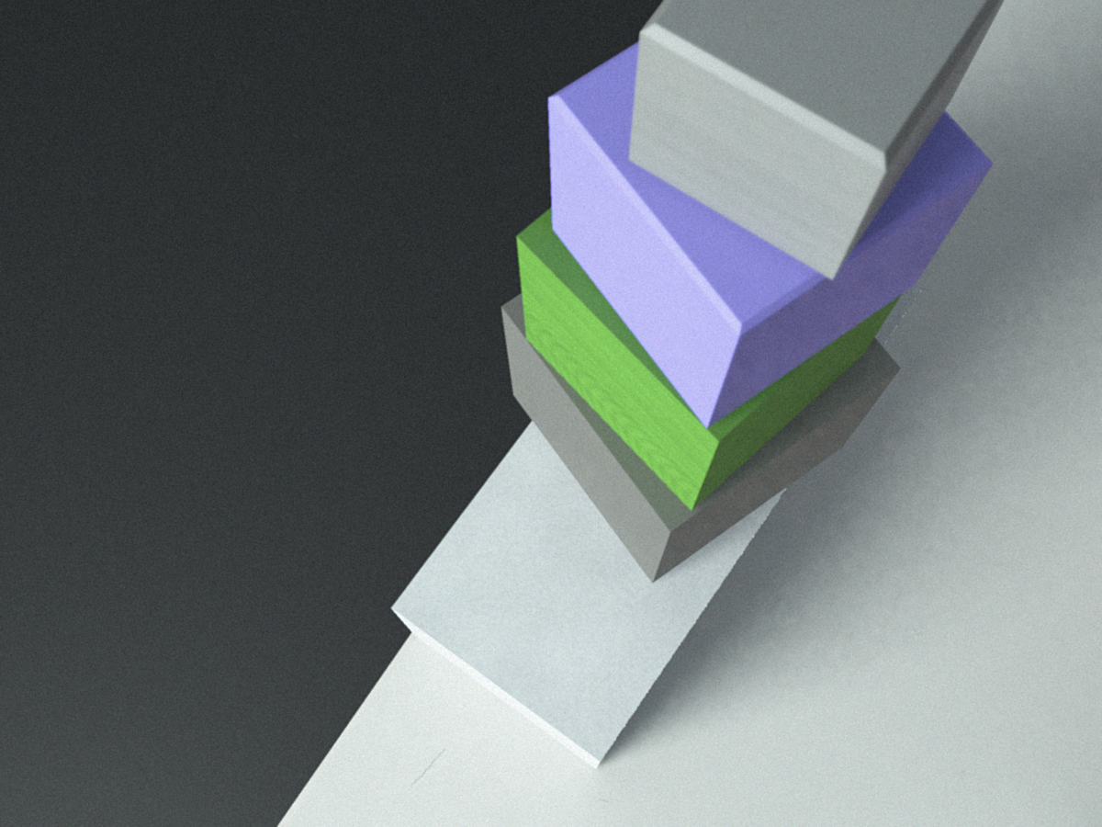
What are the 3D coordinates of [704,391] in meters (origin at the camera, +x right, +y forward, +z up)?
(0.020, 0.165, 0.003)

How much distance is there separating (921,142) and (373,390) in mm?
900

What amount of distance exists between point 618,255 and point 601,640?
0.382 ft

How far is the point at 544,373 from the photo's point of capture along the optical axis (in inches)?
9.01

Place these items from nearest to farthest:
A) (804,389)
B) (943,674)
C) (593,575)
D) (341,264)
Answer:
(804,389), (593,575), (943,674), (341,264)

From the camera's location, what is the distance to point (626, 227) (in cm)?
15.3

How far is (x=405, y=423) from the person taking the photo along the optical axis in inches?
39.96

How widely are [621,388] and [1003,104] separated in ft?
0.658

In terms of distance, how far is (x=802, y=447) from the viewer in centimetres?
22.9

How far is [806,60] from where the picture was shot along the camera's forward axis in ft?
0.392

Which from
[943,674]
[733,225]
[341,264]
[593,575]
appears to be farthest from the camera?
[341,264]

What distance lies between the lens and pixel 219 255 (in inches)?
41.80

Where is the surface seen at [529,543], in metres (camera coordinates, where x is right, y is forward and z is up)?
(-0.004, 0.265, -0.027)

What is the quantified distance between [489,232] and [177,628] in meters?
0.405

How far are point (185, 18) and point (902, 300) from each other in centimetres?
99.8

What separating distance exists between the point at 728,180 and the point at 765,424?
0.226ft

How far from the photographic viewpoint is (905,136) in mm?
118

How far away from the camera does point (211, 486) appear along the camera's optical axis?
1002mm

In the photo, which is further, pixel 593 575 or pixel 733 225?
pixel 593 575

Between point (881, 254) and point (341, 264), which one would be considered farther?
point (341, 264)

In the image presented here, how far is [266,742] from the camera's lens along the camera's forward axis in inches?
37.09

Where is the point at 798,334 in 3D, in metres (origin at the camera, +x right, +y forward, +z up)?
(0.031, 0.159, 0.010)
